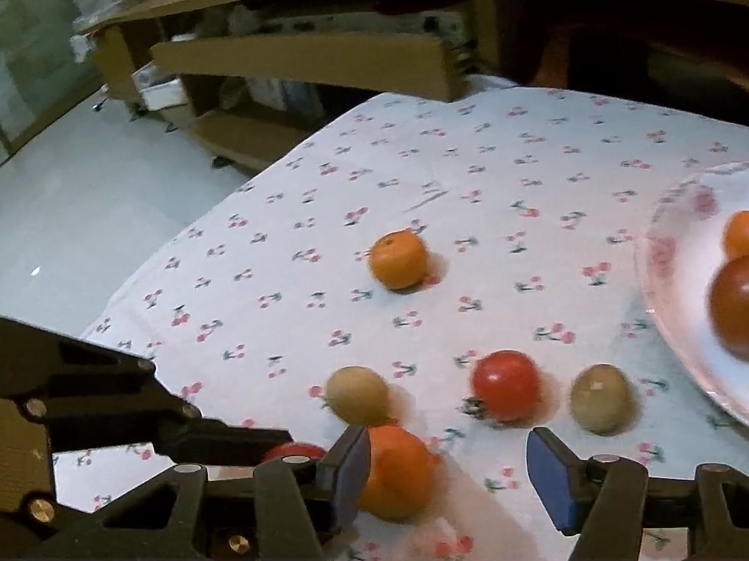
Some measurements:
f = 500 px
Is the width of the red tomato at (505, 381) smaller than 6 cm? Yes
To get the red tomato at (505, 381) to the large orange at (404, 466), which way does it have to go in the frame: down or up? down
Camera stays still; the red tomato at (505, 381) moves. Right or left to be horizontally centred? left
